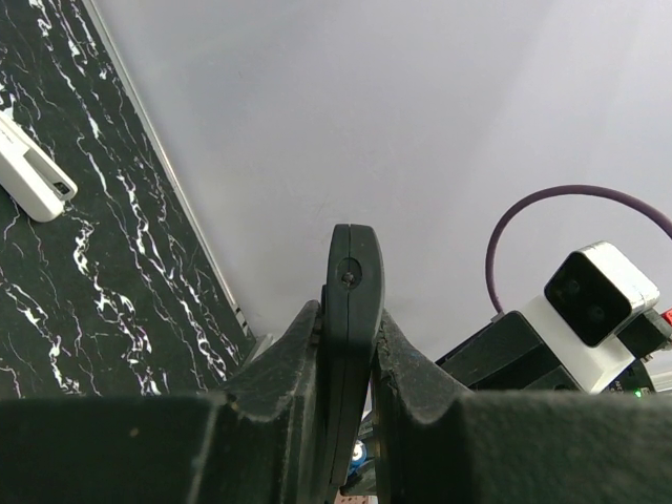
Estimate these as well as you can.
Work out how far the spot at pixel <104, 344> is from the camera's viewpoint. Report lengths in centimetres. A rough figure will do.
Around 50 centimetres.

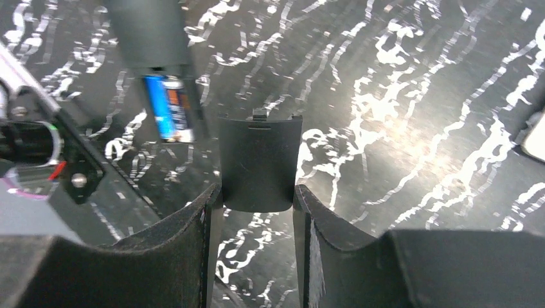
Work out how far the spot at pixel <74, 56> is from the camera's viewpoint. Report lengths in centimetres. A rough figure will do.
Around 39 centimetres.

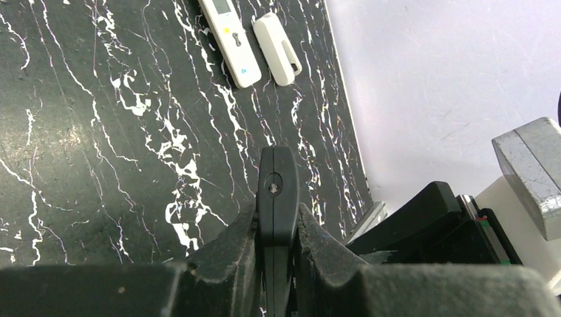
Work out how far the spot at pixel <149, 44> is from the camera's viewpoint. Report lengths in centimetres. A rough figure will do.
Around 34 centimetres.

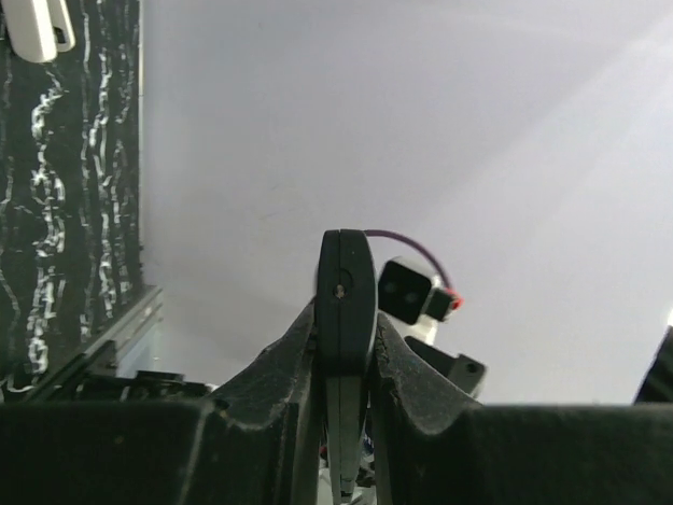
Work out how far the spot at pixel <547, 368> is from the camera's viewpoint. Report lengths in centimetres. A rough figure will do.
Around 87 centimetres.

